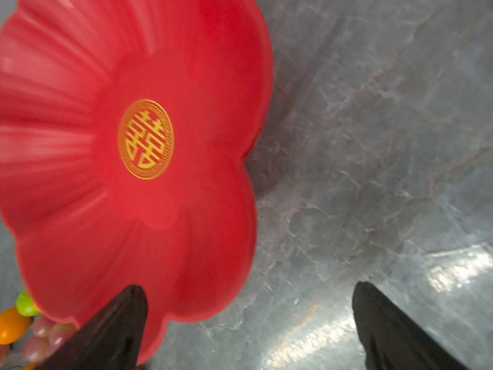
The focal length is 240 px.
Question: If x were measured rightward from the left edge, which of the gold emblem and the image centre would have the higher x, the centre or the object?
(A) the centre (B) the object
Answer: A

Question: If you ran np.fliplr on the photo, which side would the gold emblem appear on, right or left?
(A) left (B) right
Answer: B

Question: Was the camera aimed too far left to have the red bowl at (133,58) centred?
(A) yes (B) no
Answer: B

